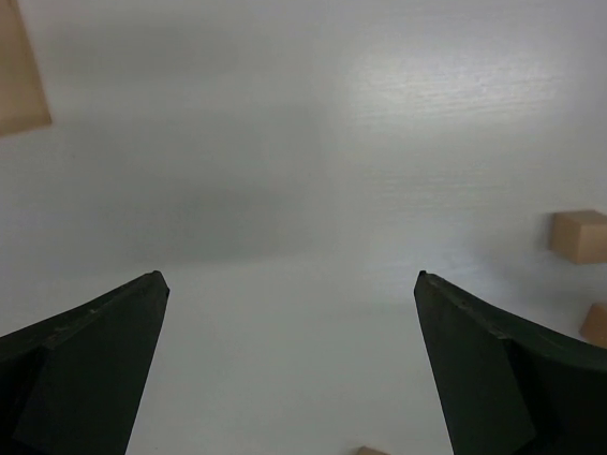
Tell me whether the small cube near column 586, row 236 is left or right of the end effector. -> Right.
